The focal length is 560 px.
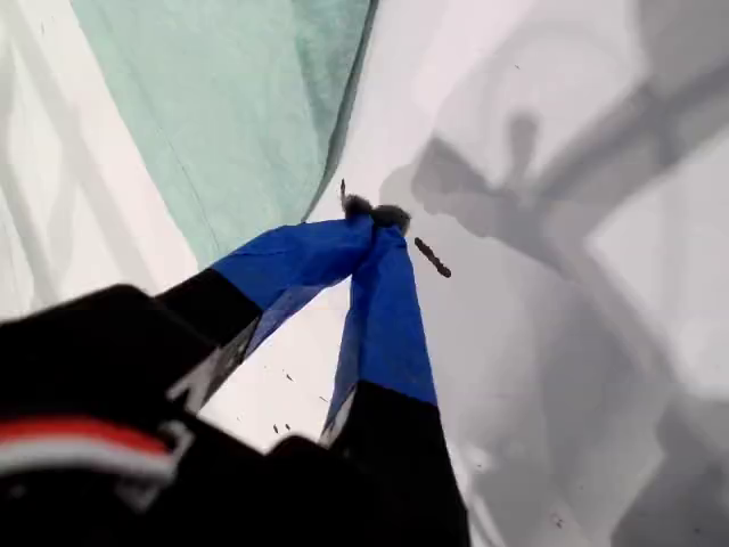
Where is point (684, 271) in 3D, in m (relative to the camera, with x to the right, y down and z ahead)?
(0.080, -0.001, 0.140)

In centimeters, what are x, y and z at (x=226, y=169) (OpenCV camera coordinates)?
(-6.0, -4.7, 25.0)

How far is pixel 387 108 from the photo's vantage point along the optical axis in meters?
0.189

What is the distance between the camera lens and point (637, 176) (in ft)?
0.468

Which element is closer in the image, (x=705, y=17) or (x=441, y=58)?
(x=705, y=17)

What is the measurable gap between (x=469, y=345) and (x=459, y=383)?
0.015 meters

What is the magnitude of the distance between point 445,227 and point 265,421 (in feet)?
0.497

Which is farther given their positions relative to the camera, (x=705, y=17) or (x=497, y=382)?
(x=497, y=382)

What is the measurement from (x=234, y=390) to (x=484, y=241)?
0.173m

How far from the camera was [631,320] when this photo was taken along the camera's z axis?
151mm

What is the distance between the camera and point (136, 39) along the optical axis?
271mm

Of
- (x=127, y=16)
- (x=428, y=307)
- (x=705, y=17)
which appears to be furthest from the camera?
(x=127, y=16)

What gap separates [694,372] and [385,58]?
130mm

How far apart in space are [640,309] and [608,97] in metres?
0.056

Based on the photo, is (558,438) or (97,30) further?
(97,30)

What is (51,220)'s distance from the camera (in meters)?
0.404

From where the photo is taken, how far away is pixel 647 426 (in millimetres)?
154

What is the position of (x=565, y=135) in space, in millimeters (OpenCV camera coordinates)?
(55, -38, 152)

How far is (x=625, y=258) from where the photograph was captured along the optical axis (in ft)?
0.487

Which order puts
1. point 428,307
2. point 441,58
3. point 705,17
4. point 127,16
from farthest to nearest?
point 127,16 → point 428,307 → point 441,58 → point 705,17

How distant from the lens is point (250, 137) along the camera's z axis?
23.3cm

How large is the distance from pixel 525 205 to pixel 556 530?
105 millimetres

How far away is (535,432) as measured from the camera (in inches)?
7.01
